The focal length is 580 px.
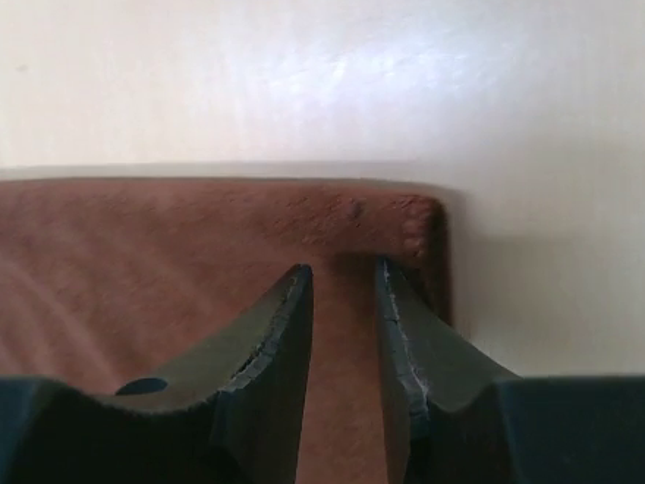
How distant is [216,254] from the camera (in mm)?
171

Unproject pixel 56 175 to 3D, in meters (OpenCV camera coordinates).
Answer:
(-0.098, -0.025, 0.220)

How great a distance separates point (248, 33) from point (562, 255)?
10.3 centimetres

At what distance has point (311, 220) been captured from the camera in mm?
153

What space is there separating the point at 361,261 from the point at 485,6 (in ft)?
0.23

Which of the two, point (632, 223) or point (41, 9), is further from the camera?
point (41, 9)

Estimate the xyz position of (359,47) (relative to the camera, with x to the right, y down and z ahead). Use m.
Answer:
(0.010, -0.050, 0.146)

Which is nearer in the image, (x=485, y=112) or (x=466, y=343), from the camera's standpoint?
(x=466, y=343)

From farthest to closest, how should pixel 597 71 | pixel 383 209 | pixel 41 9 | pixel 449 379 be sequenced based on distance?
pixel 41 9 → pixel 383 209 → pixel 597 71 → pixel 449 379

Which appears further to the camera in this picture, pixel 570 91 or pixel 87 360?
pixel 87 360

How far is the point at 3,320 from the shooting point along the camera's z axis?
0.23m

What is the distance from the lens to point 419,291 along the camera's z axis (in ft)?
0.47

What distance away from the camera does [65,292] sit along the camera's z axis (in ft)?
0.69

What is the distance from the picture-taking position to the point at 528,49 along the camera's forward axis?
0.12m

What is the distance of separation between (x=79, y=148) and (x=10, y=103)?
0.127ft

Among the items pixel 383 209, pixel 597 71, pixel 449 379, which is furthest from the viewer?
pixel 383 209

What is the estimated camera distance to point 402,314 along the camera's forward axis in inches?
4.23

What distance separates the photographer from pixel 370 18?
14.3 cm

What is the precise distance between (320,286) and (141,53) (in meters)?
0.10

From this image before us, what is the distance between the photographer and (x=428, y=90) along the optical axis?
140mm

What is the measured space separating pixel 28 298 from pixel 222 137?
0.339 ft

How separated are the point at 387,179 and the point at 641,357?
0.244ft

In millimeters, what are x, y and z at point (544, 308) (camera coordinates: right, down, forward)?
(54, 16, 139)
